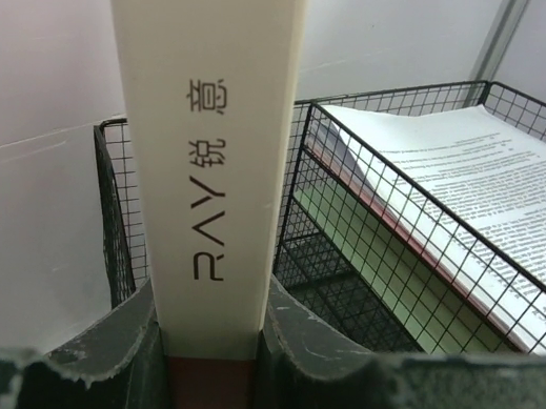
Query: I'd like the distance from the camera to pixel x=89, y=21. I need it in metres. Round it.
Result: 0.30 metres
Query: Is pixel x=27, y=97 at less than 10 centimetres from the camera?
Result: no
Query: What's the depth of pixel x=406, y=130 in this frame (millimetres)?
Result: 439 millimetres
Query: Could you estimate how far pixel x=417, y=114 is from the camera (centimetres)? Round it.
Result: 48 centimetres
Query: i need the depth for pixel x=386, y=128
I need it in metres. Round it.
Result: 0.43 metres
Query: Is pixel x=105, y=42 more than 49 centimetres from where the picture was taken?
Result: no
